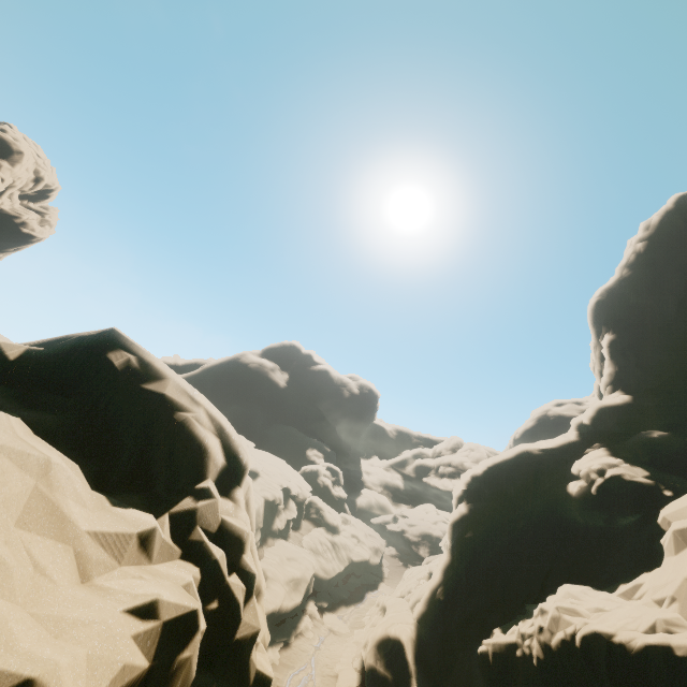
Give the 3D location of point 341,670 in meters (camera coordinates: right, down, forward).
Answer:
(-0.12, 24.19, 25.42)

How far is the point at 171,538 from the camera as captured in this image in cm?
434

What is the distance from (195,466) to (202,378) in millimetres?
74801

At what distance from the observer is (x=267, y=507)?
116 feet

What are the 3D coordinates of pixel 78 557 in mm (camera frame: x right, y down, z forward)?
(-2401, 1943, 3117)

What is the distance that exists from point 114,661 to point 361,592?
45567 mm

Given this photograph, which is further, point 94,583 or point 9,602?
point 94,583

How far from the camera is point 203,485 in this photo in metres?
5.14

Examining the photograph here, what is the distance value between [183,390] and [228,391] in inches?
2757

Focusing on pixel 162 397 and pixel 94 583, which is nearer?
pixel 94 583

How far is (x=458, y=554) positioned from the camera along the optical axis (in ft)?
77.3

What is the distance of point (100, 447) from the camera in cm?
435

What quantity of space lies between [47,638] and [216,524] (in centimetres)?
286

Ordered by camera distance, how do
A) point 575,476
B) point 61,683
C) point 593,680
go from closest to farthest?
1. point 61,683
2. point 593,680
3. point 575,476

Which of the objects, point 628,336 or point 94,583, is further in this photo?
point 628,336

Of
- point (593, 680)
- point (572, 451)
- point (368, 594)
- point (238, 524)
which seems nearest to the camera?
point (238, 524)

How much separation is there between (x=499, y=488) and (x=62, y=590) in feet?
93.0

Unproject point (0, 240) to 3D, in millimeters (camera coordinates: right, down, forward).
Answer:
(-60000, -17934, 60094)

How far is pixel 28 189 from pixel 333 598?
78695 mm

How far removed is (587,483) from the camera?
2075 centimetres

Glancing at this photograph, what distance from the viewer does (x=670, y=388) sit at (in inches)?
960

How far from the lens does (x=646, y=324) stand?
26.5 meters

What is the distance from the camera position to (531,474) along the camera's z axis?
2466 centimetres
